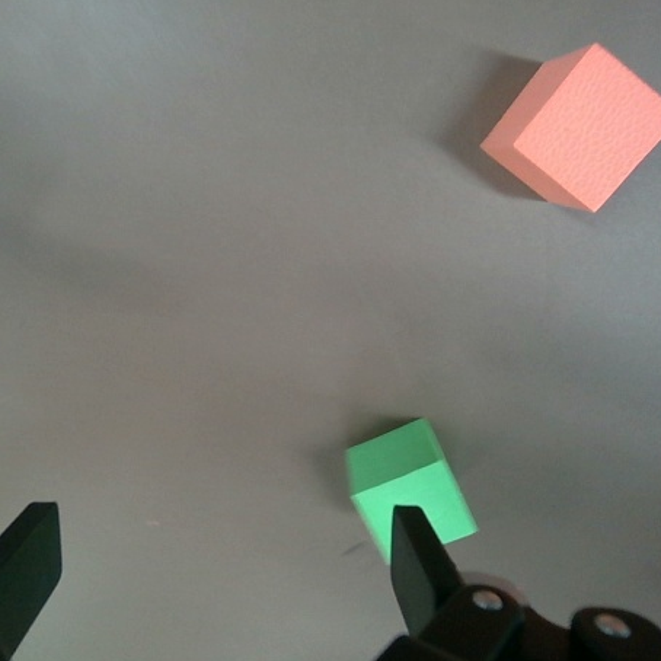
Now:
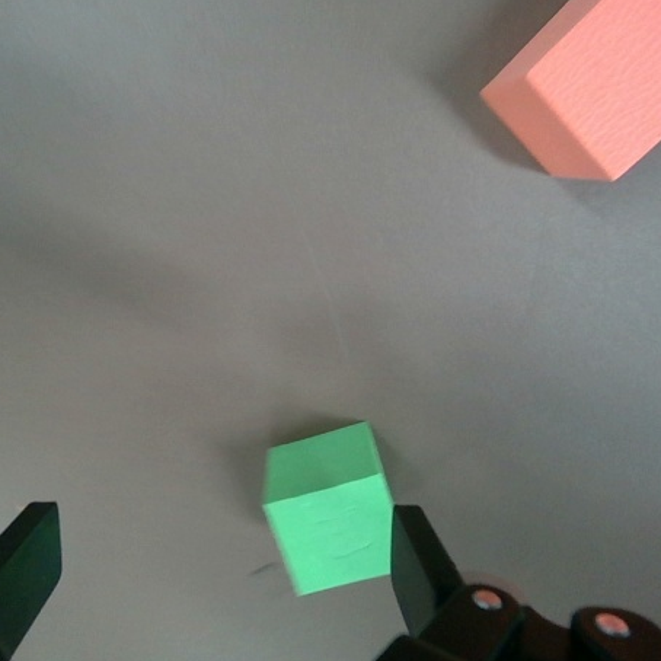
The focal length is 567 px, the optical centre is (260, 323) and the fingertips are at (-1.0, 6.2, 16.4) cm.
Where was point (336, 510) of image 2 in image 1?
[410, 493]
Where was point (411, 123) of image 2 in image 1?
[426, 176]
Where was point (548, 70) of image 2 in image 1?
[529, 138]
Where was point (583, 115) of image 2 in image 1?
[562, 168]
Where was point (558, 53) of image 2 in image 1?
[535, 125]
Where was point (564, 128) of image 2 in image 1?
[549, 178]
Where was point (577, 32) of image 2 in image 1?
[548, 108]
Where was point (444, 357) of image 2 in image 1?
[481, 357]
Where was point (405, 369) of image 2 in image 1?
[450, 371]
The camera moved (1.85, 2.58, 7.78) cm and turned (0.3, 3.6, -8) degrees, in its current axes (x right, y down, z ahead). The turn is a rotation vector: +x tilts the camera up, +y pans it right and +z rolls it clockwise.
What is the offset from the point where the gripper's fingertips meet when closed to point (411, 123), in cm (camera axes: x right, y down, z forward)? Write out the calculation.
Match in image 1: (426, 176)
Lens distortion: small
With the camera's turn undone = (426, 176) rotated by (-0.3, -3.6, 8) degrees = (406, 203)
Parallax in y = 203 − 123 = 80 px
Pixels from centre = 203 − 323 = -120 px
Depth = (focal length × move down − pixels from centre × move ahead) / parallax = (567 × 2.58 − (-120) × 7.78) / 80 = (1462.86 − (-933.6)) / 80 = 2396.46 / 80 = 30.0 cm
Right of the camera ≈ 8.0 cm
Down from the camera ≈ -10.7 cm
From the fingertips = (right, down, depth) − fingertips = (8.0, -10.7, 30.0) − (-1.0, 6.2, 16.4) = (9.0, -16.9, 13.6) cm
Would closing now pinch that exact spot? no
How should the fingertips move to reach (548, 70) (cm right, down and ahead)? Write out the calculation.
Match in image 1: (529, 138)
Lens distortion: small
With the camera's turn undone = (529, 138) rotated by (-0.3, -3.6, 8) degrees = (508, 182)
Parallax in y = 182 − 70 = 112 px
Pixels from centre = 182 − 323 = -141 px
Depth = (focal length × move down − pixels from centre × move ahead) / parallax = (567 × 2.58 − (-141) × 7.78) / 112 = (1462.86 − (-1096.98)) / 112 = 2559.84 / 112 = 22.9 cm
Right of the camera ≈ 11.8 cm
Down from the camera ≈ -10.4 cm
From the fingertips = (right, down, depth) − fingertips = (11.8, -10.4, 22.9) − (-1.0, 6.2, 16.4) = (12.8, -16.6, 6.5) cm
Would closing now pinch that exact spot? no
